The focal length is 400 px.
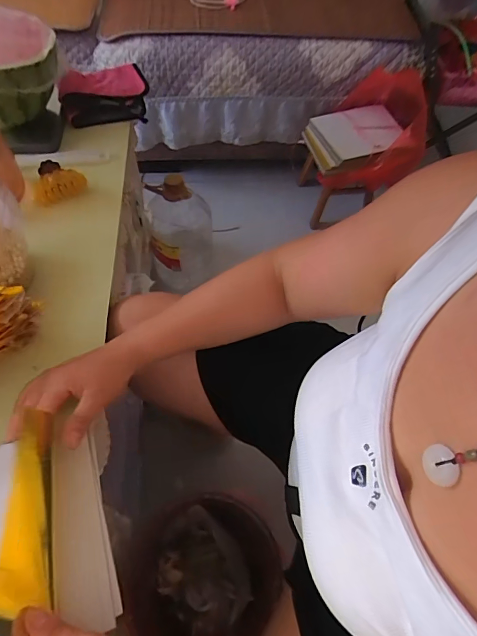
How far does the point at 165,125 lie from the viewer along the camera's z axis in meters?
1.193

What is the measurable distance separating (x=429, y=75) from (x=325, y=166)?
0.376 meters

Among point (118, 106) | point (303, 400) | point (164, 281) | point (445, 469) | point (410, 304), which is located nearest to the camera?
point (445, 469)

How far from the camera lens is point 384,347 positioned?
316 mm

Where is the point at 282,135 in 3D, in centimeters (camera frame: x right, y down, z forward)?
(13.5, -56.2, 125.0)

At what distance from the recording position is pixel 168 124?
119.2cm

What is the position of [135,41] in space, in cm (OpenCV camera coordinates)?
(-26.4, -70.7, 103.4)

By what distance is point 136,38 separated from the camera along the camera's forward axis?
1.031 meters

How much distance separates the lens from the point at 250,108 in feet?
3.838

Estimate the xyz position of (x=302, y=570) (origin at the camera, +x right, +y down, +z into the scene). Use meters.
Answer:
(0.089, 0.351, 0.562)

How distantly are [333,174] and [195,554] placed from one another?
0.956 meters

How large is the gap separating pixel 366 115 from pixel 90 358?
109.9cm

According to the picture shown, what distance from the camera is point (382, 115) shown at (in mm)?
1157

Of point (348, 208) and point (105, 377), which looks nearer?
point (105, 377)

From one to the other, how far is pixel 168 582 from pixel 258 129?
45.72 inches

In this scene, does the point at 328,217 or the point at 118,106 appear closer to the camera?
the point at 118,106

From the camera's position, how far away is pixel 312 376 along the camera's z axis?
411mm

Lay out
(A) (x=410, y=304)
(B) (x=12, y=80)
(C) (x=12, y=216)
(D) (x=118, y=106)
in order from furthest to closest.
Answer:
(D) (x=118, y=106), (B) (x=12, y=80), (C) (x=12, y=216), (A) (x=410, y=304)

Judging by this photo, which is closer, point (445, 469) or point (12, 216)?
point (445, 469)

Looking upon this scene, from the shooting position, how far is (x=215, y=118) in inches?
46.91

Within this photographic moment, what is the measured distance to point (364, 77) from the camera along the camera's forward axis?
3.717 feet

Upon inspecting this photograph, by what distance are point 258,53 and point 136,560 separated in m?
1.181

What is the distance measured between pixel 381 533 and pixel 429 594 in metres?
0.048
